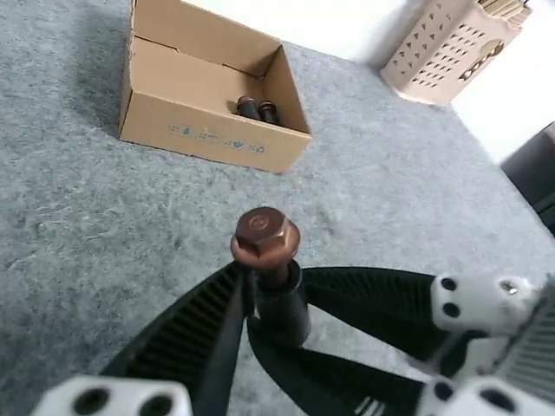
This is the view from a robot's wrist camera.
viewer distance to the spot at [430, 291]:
5.6 inches
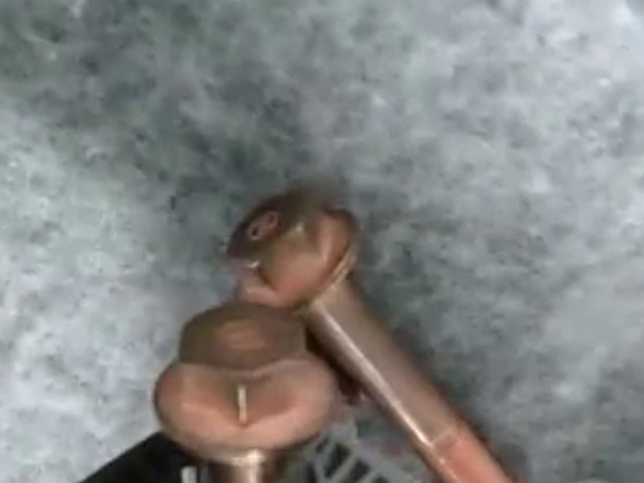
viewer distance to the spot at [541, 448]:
6.4 inches
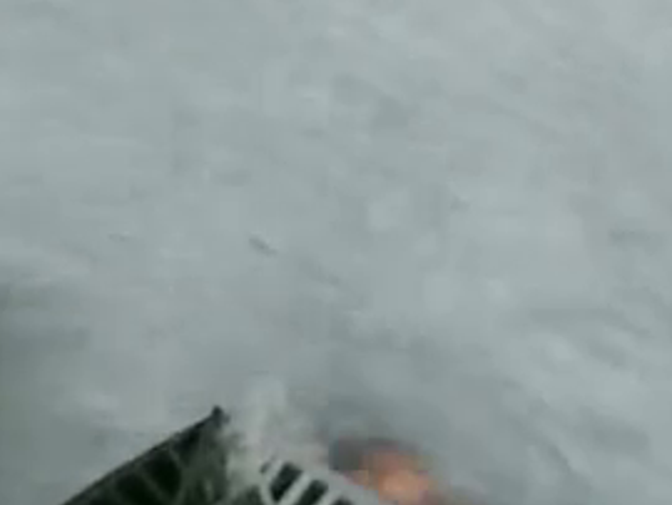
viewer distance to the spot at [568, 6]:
13.4 inches
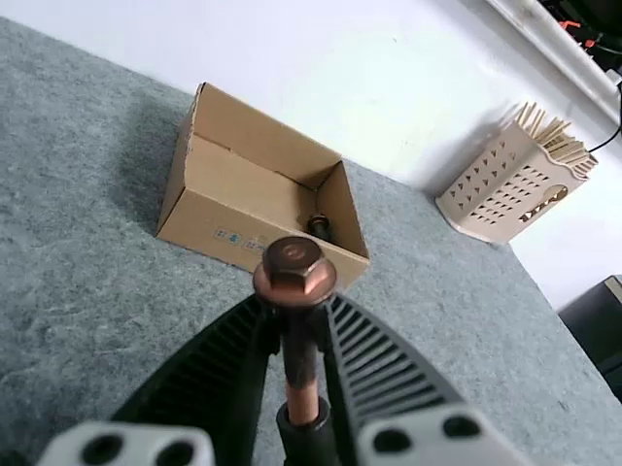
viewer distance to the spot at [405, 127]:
23.2 inches
